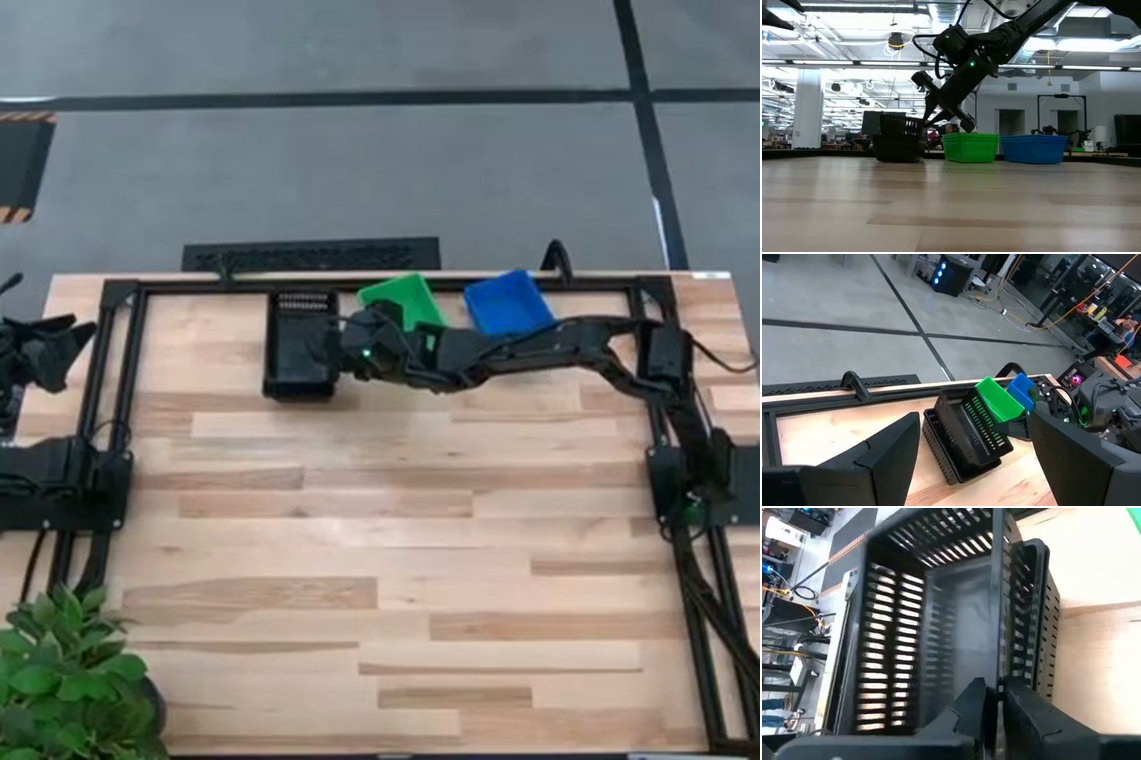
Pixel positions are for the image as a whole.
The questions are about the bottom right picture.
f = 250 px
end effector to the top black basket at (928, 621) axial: 4 in
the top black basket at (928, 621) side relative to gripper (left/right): Left
